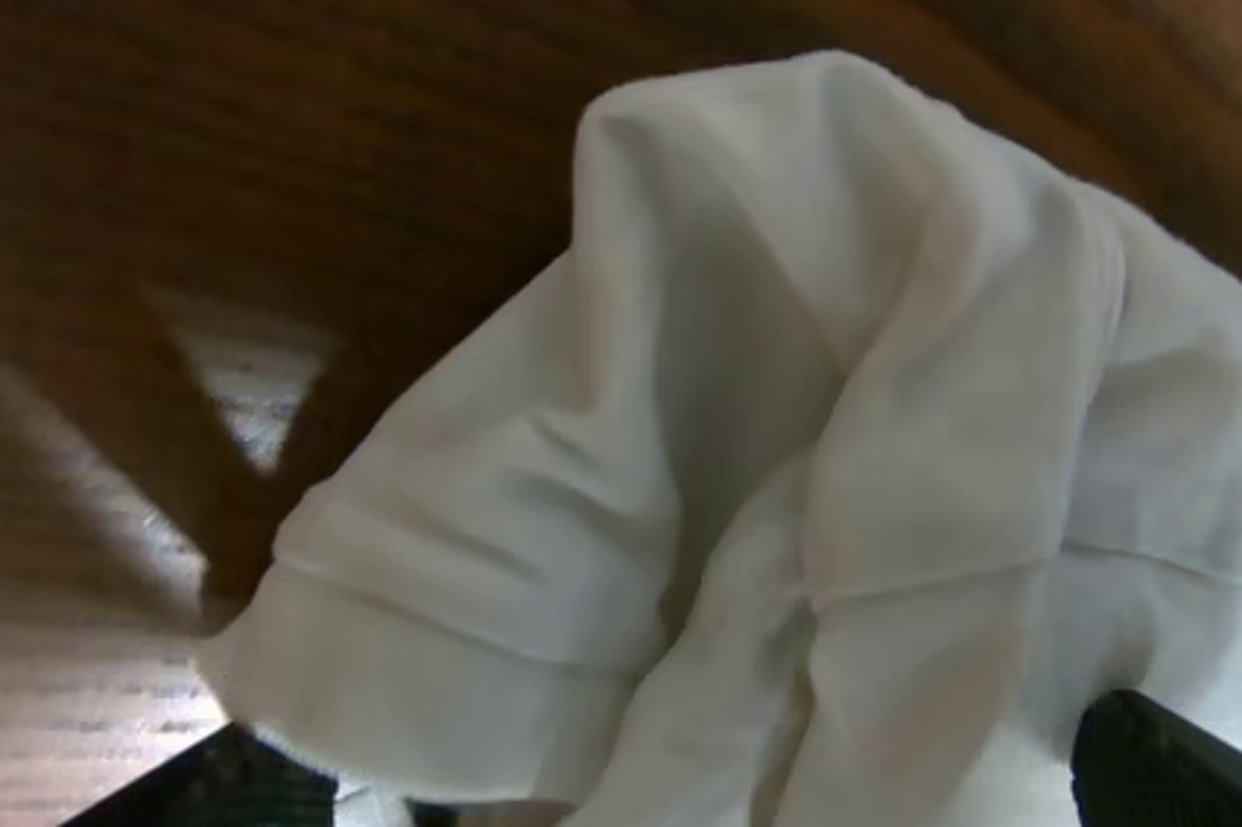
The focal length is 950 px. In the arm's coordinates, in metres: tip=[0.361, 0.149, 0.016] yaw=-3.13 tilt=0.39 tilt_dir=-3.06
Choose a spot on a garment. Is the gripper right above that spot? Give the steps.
Garment: at (881, 469)
Going straight down, the gripper lands at: (699, 743)
Gap right in the image ≈ 0.014 m
Gap up in the image ≈ 0.031 m
Image right, in the arm's axes = (cos(yaw), sin(yaw)) = (cos(-3.13), sin(-3.13)) = (-1.000, -0.012)
Image up, in the arm's axes = (-sin(yaw), cos(yaw)) = (0.012, -1.000)
Move = gap right × image right + gap up × image up = 0.014 × (-1.000, -0.012) + 0.031 × (0.012, -1.000) = (-0.014, -0.031) m
Goal = tip + move = (0.361, 0.149) + (-0.014, -0.031) = (0.347, 0.118) m
Length of the move = √((-0.014)² + (-0.031)²) = 0.034 m
Lined up (within 0.02 m)? 0.034 ≥ 0.02, so no
